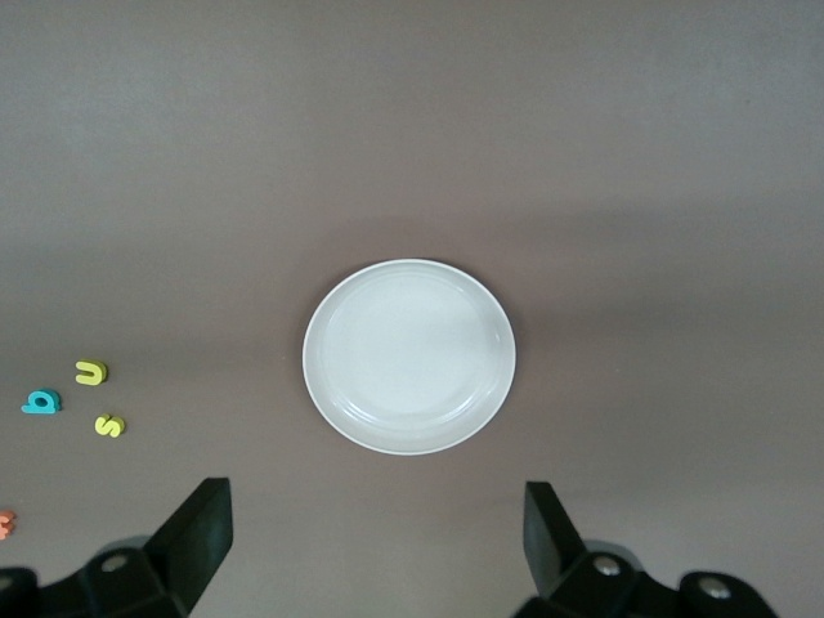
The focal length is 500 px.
Determine the left-right offset of the plate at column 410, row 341 from the fingertips.
=> 0.3 inches right
Depth to the plate, please.
=> 18.8 inches
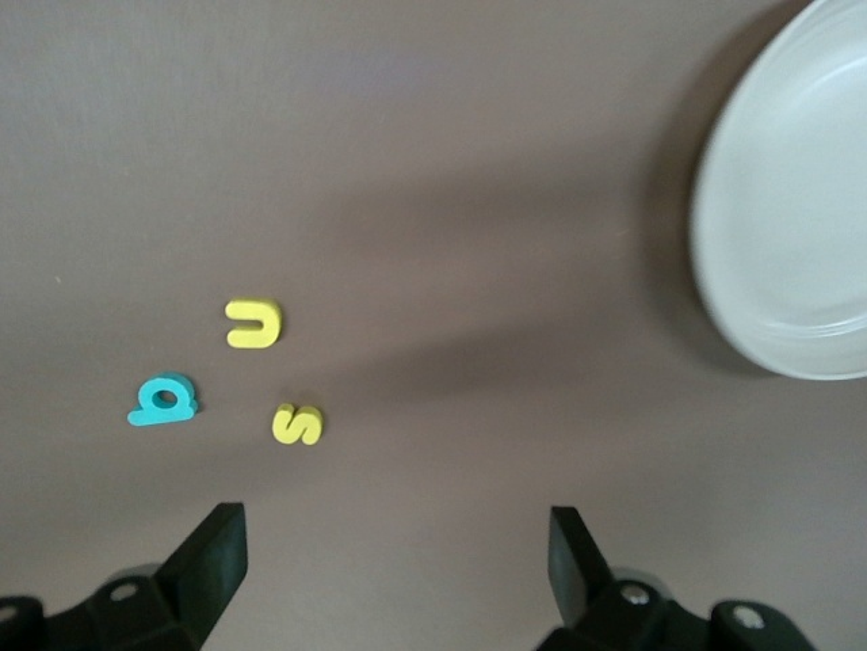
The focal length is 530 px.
Determine the left-right offset of the plate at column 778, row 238 from the fingertips.
=> 7.4 inches right
Depth to the plate, please.
=> 10.5 inches
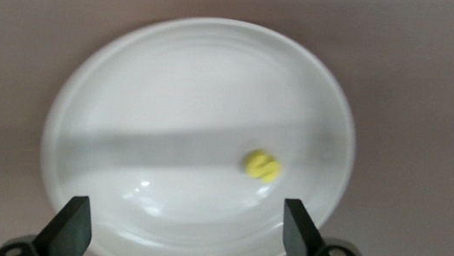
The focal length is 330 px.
Determine the left-right offset of the plate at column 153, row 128 from the fingertips.
=> 1.1 inches left
Depth to the plate, please.
=> 8.9 inches
